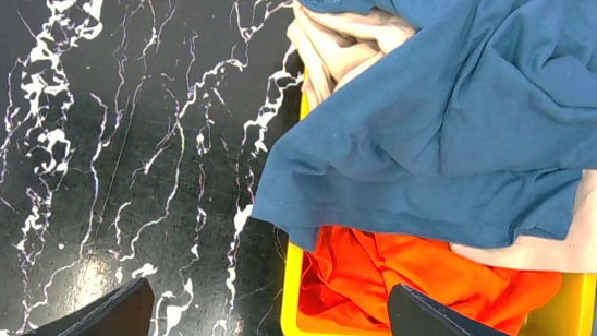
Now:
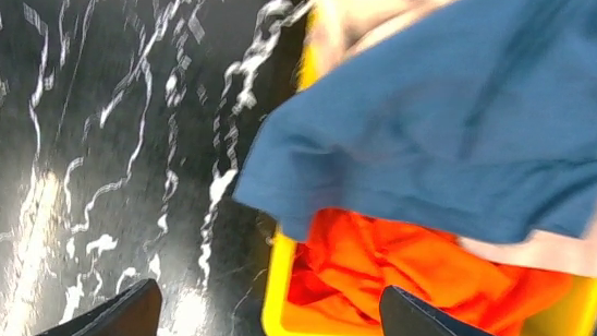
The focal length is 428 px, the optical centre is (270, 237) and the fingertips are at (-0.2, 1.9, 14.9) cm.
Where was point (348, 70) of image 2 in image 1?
[329, 103]
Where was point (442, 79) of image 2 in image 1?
[404, 103]
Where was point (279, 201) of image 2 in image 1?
[287, 214]
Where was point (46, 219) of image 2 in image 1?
[100, 252]
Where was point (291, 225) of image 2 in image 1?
[298, 234]
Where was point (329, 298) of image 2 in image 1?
[339, 306]
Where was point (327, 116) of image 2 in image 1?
[318, 140]
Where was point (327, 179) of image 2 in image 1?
[328, 199]
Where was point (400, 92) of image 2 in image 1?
[372, 116]
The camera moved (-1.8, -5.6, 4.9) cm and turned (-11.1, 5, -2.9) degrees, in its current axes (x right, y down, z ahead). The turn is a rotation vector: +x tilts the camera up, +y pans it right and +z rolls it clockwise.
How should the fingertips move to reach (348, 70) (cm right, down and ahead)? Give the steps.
Same point in image 1: (329, 103)
Lens distortion: small
With the camera's turn undone = (329, 103) rotated by (11.1, -5, 2.9) degrees = (304, 9)
Shift in y = 9 - 70 = -61 px
Pixels from centre = 9 - 237 = -228 px
Depth = (focal length × move down - pixels from centre × move ahead) / shift = (428 × (-5.6) - (-228) × 4.9) / (-61) = (-2396.8 - (-1117.2)) / (-61) = -1279.6 / (-61) = 21.0 cm
Right of the camera = (x - centre x) × depth / focal length = (348 - 270) × 21.0 / 428 = 3.8 cm
Down from the camera = (y - centre y) × depth / focal length = (70 - 237) × 21.0 / 428 = -8.2 cm
From the fingertips = (right, down, depth) - fingertips = (3.8, -8.2, 21.0) - (-0.2, 1.9, 14.9) = (4.0, -10.1, 6.1) cm
Between the fingers? no
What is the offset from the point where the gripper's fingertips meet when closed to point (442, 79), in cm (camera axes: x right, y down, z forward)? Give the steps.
Same point in image 1: (404, 103)
Lens distortion: small
With the camera's turn undone = (404, 103) rotated by (11.1, -5, 2.9) degrees = (382, 16)
Shift in y = 16 - 79 = -63 px
Pixels from centre = 16 - 237 = -221 px
Depth = (focal length × move down - pixels from centre × move ahead) / shift = (428 × (-5.6) - (-221) × 4.9) / (-63) = (-2396.8 - (-1082.9)) / (-63) = -1313.9 / (-63) = 20.9 cm
Right of the camera ≈ 8.6 cm
Down from the camera ≈ -7.8 cm
From the fingertips = (right, down, depth) - fingertips = (8.6, -7.8, 20.9) - (-0.2, 1.9, 14.9) = (8.8, -9.7, 6.0) cm
Between the fingers? no
